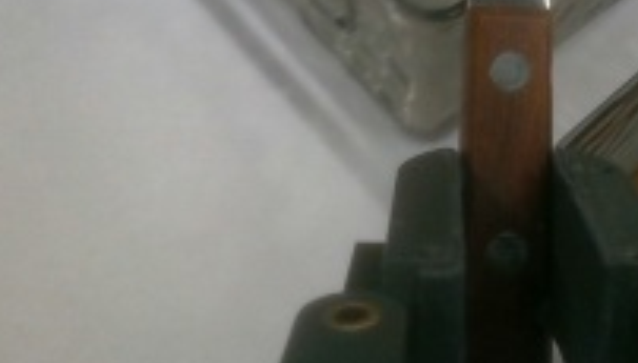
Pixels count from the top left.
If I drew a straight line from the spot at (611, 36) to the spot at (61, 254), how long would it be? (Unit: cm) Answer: 20.3 cm
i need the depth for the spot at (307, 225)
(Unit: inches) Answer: 9.0 in
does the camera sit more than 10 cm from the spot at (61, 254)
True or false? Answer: true
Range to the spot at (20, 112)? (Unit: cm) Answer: 25.5 cm
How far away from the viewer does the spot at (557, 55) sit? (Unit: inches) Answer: 9.5 in
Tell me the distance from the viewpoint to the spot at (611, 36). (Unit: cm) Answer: 24.1 cm
